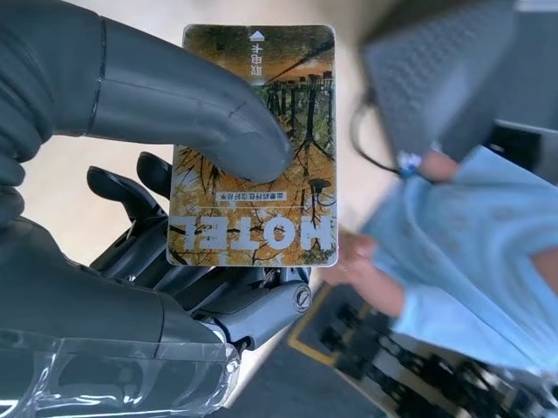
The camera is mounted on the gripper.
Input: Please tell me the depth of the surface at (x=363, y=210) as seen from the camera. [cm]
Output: About 54.3 centimetres.
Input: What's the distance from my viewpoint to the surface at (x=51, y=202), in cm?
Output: Close to 26.5 centimetres.
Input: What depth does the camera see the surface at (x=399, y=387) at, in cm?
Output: It's 190.9 centimetres away.
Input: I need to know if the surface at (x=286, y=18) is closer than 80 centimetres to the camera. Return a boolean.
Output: True
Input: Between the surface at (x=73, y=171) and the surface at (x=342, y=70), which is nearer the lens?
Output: The surface at (x=73, y=171), by the look of it.
